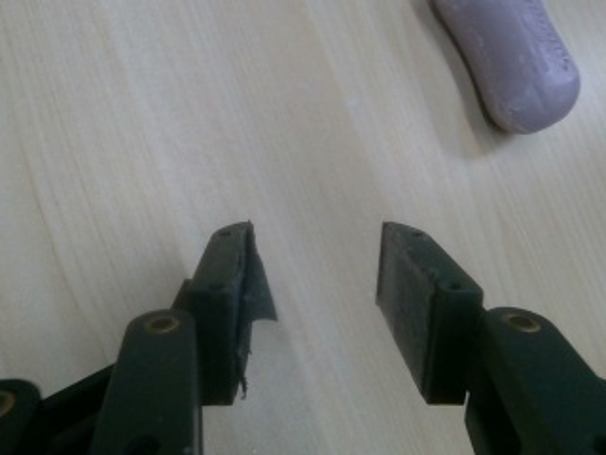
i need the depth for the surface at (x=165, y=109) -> It's 13.7 centimeters away.
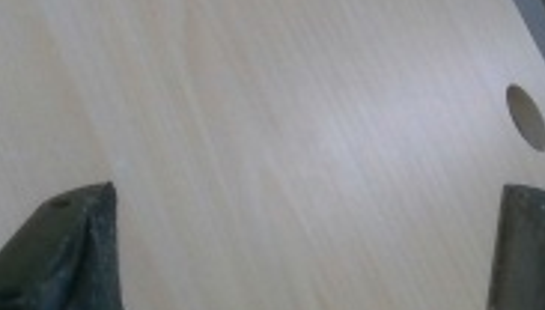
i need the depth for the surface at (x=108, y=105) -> It's 21.7 centimeters away.
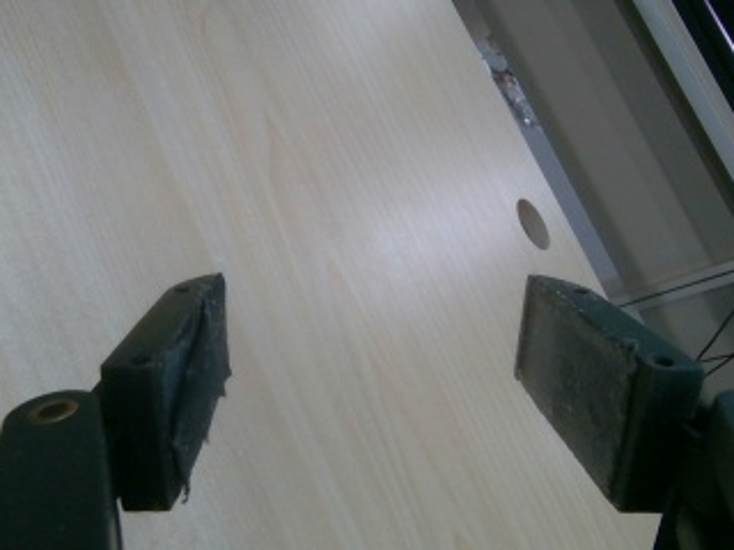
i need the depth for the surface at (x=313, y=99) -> It's 29.7 centimeters away.
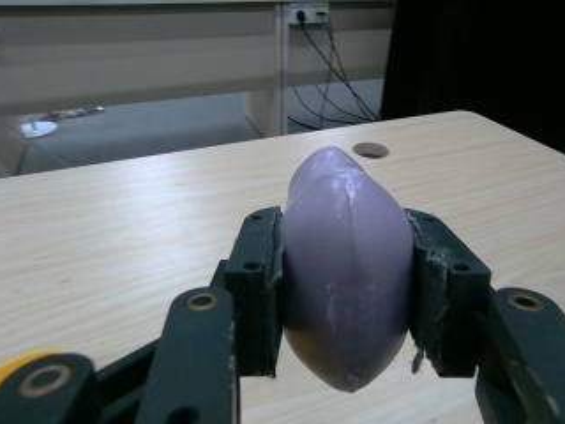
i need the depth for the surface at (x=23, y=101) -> It's 154.9 centimeters away.
